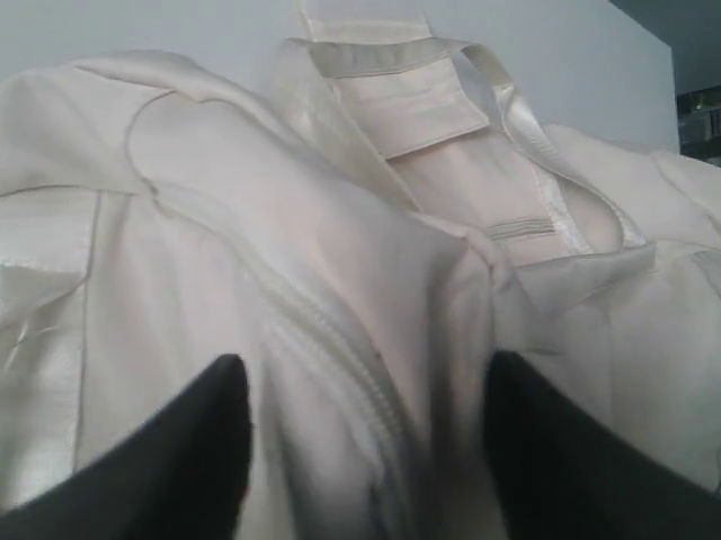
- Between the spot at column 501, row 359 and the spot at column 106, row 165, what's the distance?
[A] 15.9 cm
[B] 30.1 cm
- [A] 15.9 cm
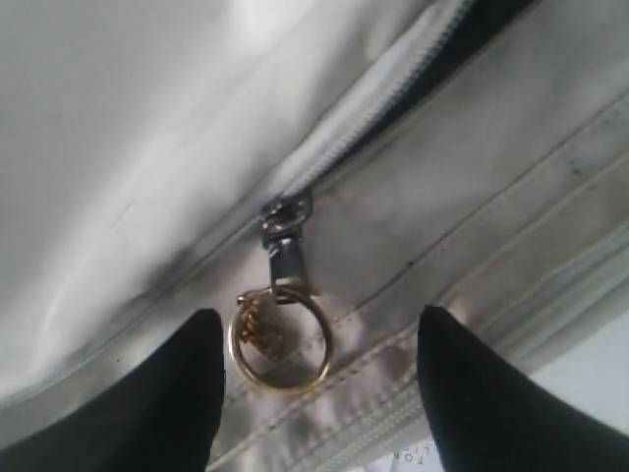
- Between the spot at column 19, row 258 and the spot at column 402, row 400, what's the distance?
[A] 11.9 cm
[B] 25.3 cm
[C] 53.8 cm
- [A] 11.9 cm
